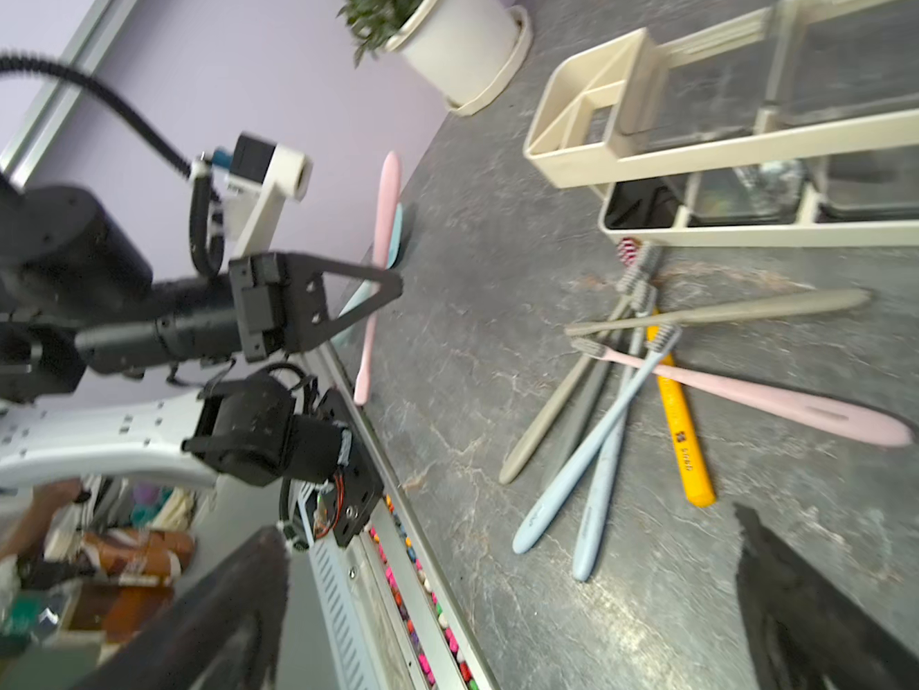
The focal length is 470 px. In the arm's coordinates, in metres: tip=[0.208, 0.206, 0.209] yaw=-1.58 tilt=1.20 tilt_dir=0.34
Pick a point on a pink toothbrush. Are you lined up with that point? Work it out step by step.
Pink toothbrush: pixel (360, 395)
Going straight down, the gripper lands at: (788, 605)
Error right in the picture ≈ -0.289 m
Error up in the picture ≈ 0.151 m
Picture right, in the arm's axes = (cos(yaw), sin(yaw)) = (cos(-1.58), sin(-1.58)) = (-0.009, -1.000)
Picture up, in the arm's axes = (-sin(yaw), cos(yaw)) = (1.000, -0.009)
Move = error right * picture right + error up * picture up = -0.289 * (-0.009, -1.000) + 0.151 * (1.000, -0.009) = (0.154, 0.288) m
Goal = tip + move = (0.208, 0.206) + (0.154, 0.288) = (0.362, 0.494) m
Distance to move = sqrt(0.154^2 + 0.288^2) = 0.327 m
Lined up (within 0.02 m)? 0.327 >= 0.02, so no
